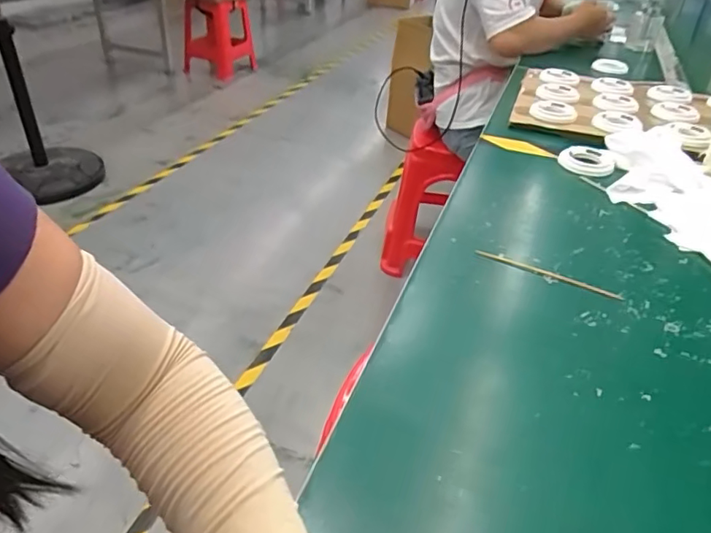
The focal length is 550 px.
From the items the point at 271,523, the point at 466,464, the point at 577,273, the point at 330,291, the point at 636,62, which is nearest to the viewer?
the point at 271,523

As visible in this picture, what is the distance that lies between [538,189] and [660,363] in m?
0.330

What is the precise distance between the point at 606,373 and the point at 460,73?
4.018 ft

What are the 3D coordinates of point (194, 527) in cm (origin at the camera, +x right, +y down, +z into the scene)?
(-8.1, 13.2, 28.0)

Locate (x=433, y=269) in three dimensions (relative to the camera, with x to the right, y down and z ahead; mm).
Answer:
(79, 3, 561)

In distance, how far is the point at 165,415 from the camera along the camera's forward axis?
1.031 feet

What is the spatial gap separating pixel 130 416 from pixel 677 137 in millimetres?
886

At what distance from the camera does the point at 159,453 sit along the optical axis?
30.7 centimetres

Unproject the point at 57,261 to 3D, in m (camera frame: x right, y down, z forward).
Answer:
(-0.153, -0.003, 0.283)

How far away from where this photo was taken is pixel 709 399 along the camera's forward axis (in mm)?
432

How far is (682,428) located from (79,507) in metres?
1.172

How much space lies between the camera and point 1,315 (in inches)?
10.21

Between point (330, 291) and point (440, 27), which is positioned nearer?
point (440, 27)

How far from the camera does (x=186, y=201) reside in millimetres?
2374

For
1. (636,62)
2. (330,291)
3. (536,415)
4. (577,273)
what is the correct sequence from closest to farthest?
(536,415)
(577,273)
(636,62)
(330,291)

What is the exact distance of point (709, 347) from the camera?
1.588ft

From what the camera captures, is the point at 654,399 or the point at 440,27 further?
the point at 440,27

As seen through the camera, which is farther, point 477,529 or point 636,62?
point 636,62

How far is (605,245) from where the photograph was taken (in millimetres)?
613

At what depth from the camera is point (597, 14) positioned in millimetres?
1383

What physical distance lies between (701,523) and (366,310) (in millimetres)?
1470

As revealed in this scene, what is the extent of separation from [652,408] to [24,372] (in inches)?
16.74

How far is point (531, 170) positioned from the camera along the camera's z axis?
2.587 feet
